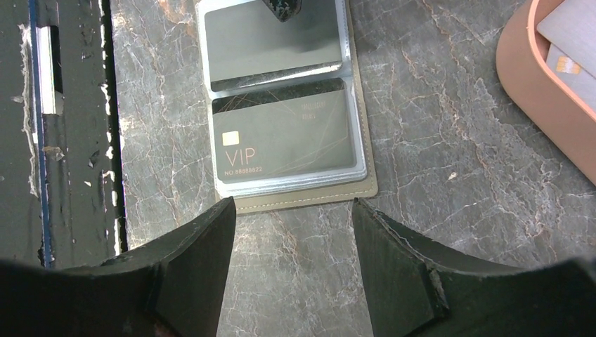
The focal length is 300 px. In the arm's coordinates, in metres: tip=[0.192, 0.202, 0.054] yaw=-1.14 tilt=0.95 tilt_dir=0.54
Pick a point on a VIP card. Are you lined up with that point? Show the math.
VIP card: at (284, 137)
Where the gripper would land if lowered straight down: (304, 199)
Offset right in the picture ~ -0.011 m
Offset up in the picture ~ 0.039 m
Picture right, in the arm's axes = (cos(yaw), sin(yaw)) = (cos(-1.14), sin(-1.14)) = (0.418, -0.909)
Picture up, in the arm's axes = (-sin(yaw), cos(yaw)) = (0.909, 0.418)
Move = offset right * picture right + offset up * picture up = -0.011 * (0.418, -0.909) + 0.039 * (0.909, 0.418) = (0.031, 0.026) m
New position = tip + move = (0.192, 0.202) + (0.031, 0.026) = (0.223, 0.228) m
Distance to move = sqrt(0.031**2 + 0.026**2) = 0.040 m
Lined up (within 0.02 m)? 0.040 >= 0.02, so no
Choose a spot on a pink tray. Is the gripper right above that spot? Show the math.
Pink tray: at (523, 84)
Where the gripper would land if lowered straight down: (304, 199)
Offset right in the picture ~ 0.116 m
Offset up in the picture ~ 0.060 m
Picture right, in the arm's axes = (cos(yaw), sin(yaw)) = (cos(-1.14), sin(-1.14)) = (0.418, -0.909)
Picture up, in the arm's axes = (-sin(yaw), cos(yaw)) = (0.909, 0.418)
Move = offset right * picture right + offset up * picture up = 0.116 * (0.418, -0.909) + 0.060 * (0.909, 0.418) = (0.103, -0.080) m
New position = tip + move = (0.192, 0.202) + (0.103, -0.080) = (0.295, 0.122) m
Distance to move = sqrt(0.103**2 + (-0.080)**2) = 0.130 m
Lined up (within 0.02 m)? 0.130 >= 0.02, so no
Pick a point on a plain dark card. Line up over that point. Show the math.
Plain dark card: at (267, 42)
Where the gripper would land if lowered straight down: (304, 199)
Offset right in the picture ~ -0.023 m
Offset up in the picture ~ 0.099 m
Picture right, in the arm's axes = (cos(yaw), sin(yaw)) = (cos(-1.14), sin(-1.14)) = (0.418, -0.909)
Picture up, in the arm's axes = (-sin(yaw), cos(yaw)) = (0.909, 0.418)
Move = offset right * picture right + offset up * picture up = -0.023 * (0.418, -0.909) + 0.099 * (0.909, 0.418) = (0.080, 0.062) m
New position = tip + move = (0.192, 0.202) + (0.080, 0.062) = (0.272, 0.264) m
Distance to move = sqrt(0.080**2 + 0.062**2) = 0.101 m
Lined up already (within 0.02 m)? 0.101 >= 0.02, so no
